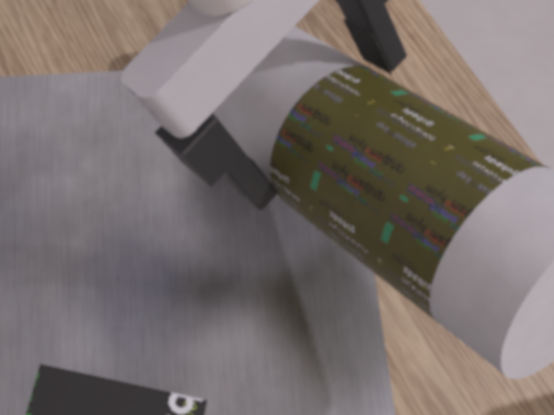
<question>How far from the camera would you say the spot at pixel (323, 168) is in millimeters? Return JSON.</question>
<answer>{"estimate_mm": 415}</answer>
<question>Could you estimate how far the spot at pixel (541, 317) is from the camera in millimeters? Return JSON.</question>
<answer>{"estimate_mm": 366}</answer>
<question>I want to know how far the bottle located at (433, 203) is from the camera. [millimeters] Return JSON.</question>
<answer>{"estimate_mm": 375}</answer>
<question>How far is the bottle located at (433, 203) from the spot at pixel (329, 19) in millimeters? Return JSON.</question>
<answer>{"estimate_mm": 282}</answer>
